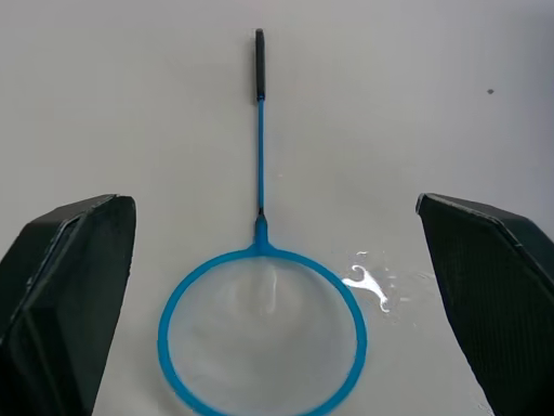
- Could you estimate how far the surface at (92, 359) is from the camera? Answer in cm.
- It's 7.0 centimeters away.
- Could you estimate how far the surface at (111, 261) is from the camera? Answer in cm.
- It's 8.0 centimeters away.
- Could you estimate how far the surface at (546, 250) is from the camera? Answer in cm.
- It's 6.7 centimeters away.
